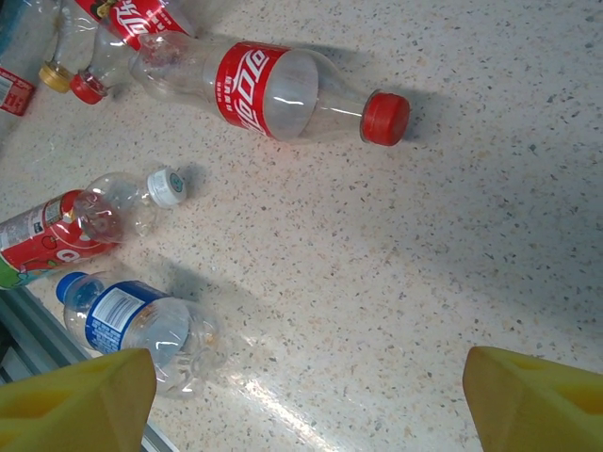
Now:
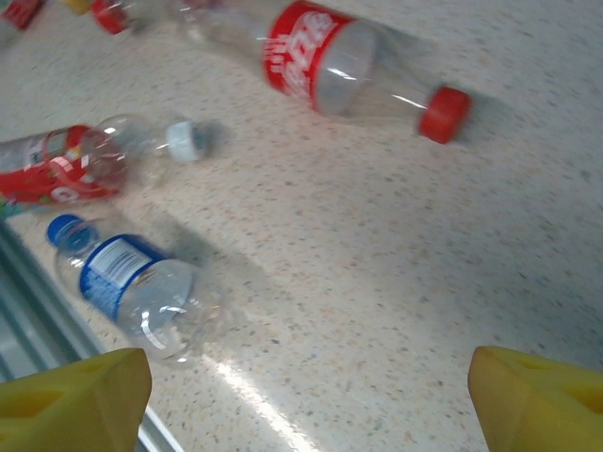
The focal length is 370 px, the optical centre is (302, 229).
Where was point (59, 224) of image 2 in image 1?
[66, 283]
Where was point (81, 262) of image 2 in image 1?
[84, 314]
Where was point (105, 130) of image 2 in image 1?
[94, 190]
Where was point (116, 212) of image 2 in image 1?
[118, 263]
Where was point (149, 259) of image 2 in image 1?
[141, 302]
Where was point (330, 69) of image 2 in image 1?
[275, 98]
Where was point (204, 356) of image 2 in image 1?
[209, 384]
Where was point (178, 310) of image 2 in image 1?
[172, 343]
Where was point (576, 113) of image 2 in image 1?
[513, 92]
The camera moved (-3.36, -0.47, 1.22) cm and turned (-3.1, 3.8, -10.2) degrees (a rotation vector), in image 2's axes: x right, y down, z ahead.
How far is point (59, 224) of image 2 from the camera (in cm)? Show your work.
In image 1: (66, 283)
Lens distortion: small
With the camera's turn undone = (66, 283) rotated by (3.1, -3.8, 10.2) degrees = (26, 218)
Disparity in x = 26 - 59 = -33 px
Pixels from centre = 26 - 302 = -276 px
Depth = (focal length · move right - pixels from centre · move ahead) / disparity = (370 · (-3.36) - (-276) · 1.22) / (-33) = (-1243.2 - (-336.72)) / (-33) = -906.48 / (-33) = 27.5 cm
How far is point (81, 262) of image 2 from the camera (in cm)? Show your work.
In image 1: (84, 314)
Lens distortion: small
With the camera's turn undone = (84, 314) rotated by (3.1, -3.8, 10.2) degrees = (41, 253)
Disparity in x = 41 - 81 = -40 px
Pixels from centre = 41 - 302 = -261 px
Depth = (focal length · move right - pixels from centre · move ahead) / disparity = (370 · (-3.36) - (-261) · 1.22) / (-40) = (-1243.2 - (-318.42)) / (-40) = -924.78 / (-40) = 23.1 cm
